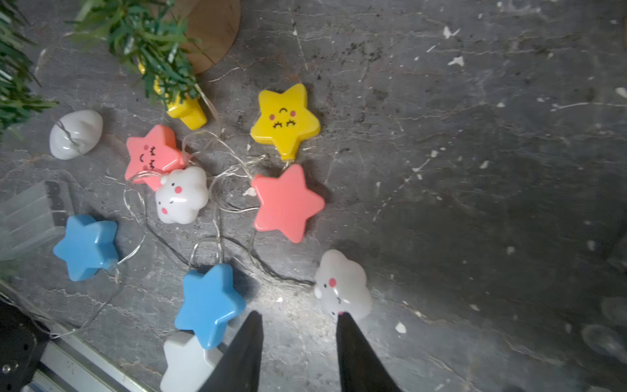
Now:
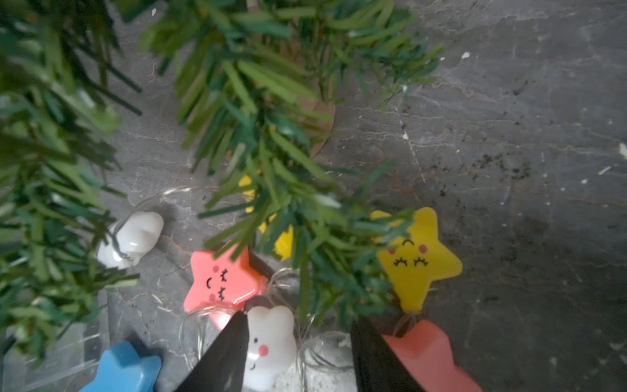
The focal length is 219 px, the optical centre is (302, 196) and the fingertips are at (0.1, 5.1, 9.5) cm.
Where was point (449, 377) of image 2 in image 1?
[303, 197]
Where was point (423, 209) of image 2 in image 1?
[296, 85]
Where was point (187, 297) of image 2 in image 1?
[127, 170]
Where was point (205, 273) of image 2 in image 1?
[138, 151]
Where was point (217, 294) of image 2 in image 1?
[149, 165]
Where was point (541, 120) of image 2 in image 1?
[395, 11]
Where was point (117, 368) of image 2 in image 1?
[80, 226]
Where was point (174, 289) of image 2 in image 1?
[120, 173]
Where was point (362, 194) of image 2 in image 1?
[261, 84]
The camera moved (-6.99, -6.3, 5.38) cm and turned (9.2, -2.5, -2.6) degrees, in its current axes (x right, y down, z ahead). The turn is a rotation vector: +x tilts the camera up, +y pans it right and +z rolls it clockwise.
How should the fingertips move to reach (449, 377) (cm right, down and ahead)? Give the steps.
In image 1: (303, 197)
Lens distortion: small, but non-square pixels can throw off triangulation
Depth by eye ≈ 11.4 cm
Right of the camera ≈ 7.7 cm
Down from the camera ≈ 8.8 cm
From the fingertips = (right, down, depth) − fingertips = (7.7, 8.8, 11.4) − (0.1, 5.1, 9.5) = (7.6, 3.7, 1.9) cm
Is that point where the fingertips would close? no
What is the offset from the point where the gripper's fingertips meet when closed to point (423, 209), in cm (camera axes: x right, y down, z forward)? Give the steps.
In image 1: (296, 85)
Lens distortion: small
Without the rotation = (296, 85) rotated by (-9.2, 2.5, 2.6) degrees = (310, 126)
Shift in x = 310 − 423 = -113 px
Pixels from centre = 310 − 302 = 8 px
Depth = (focal length × move right − pixels from centre × move ahead) ÷ shift = (219 × (-6.99) − 8 × 5.38) ÷ (-113) = (-1530.81 − 43.04) ÷ (-113) = -1573.85 ÷ (-113) = 13.9 cm
Right of the camera = (x − centre x) × depth ÷ focal length = (423 − 302) × 13.9 ÷ 219 = 7.7 cm
Down from the camera = (y − centre y) × depth ÷ focal length = (209 − 196) × 13.9 ÷ 219 = 0.8 cm
From the fingertips = (right, down, depth) − fingertips = (7.7, 0.8, 13.9) − (0.1, 5.1, 9.5) = (7.6, -4.3, 4.4) cm
Is that point where the fingertips would close? no
